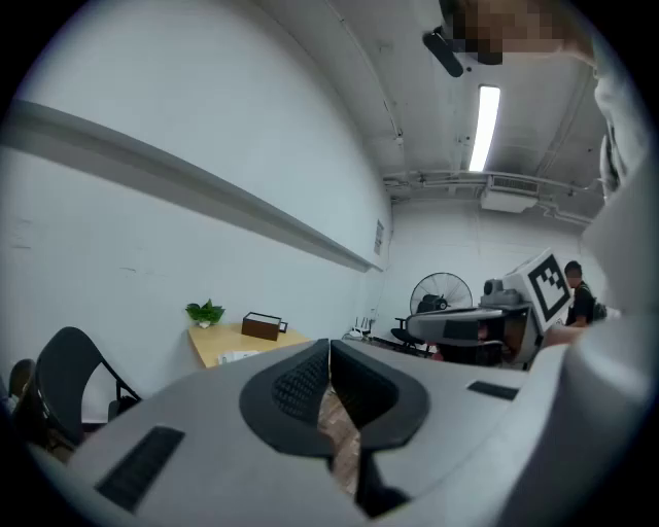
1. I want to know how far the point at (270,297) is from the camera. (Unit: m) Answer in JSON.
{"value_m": 1.105}
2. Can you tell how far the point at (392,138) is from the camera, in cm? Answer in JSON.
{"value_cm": 174.6}
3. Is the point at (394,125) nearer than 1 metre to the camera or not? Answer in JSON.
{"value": false}
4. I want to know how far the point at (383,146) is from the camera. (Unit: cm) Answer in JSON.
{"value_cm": 199.0}
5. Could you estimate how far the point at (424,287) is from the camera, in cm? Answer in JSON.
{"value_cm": 178.0}
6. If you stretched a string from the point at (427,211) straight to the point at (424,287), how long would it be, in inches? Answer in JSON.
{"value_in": 81.2}
